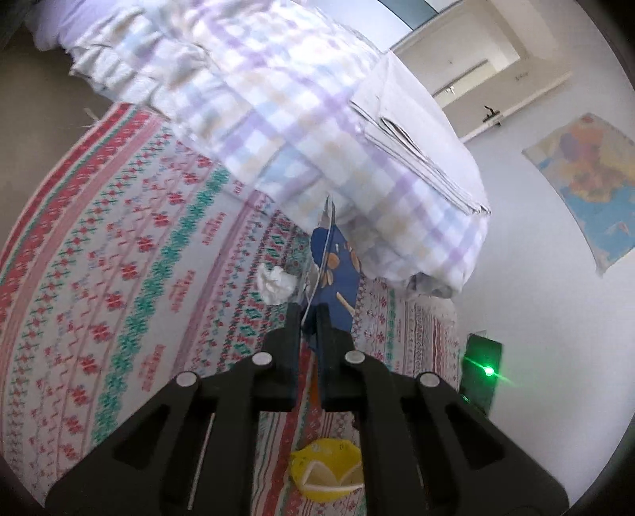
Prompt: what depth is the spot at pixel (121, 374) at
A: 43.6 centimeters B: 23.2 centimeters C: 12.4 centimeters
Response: C

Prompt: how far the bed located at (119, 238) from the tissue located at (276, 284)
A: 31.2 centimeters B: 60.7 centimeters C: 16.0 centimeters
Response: C

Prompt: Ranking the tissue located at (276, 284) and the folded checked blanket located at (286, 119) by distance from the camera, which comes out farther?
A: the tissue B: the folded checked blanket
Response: A

